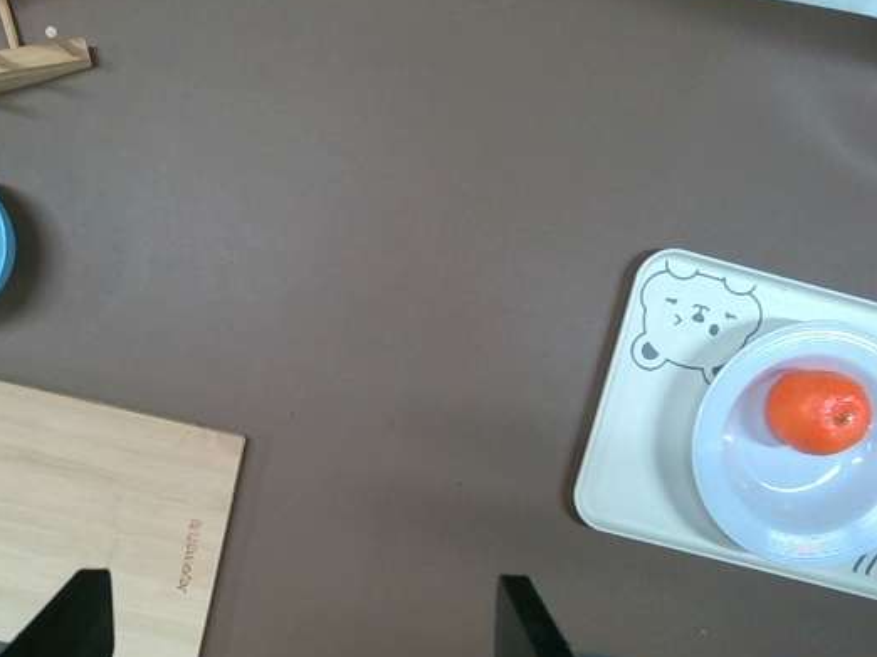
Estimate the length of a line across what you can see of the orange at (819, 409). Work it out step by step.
True size: about 7.2 cm
Edges: (819, 370), (819, 454)
Apparent size = 454 - 370 = 84 px
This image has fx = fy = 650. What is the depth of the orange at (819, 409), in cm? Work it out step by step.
Distance = focal length * true size / apparent size = 650 * 7.2 / 84 = 55.7 cm
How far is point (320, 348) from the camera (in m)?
0.596
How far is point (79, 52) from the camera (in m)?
0.559
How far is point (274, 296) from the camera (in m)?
0.593
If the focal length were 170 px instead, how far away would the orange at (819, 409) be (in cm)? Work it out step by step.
Distance = focal length * true size / apparent size = 170 * 7.2 / 84 = 14.6 cm
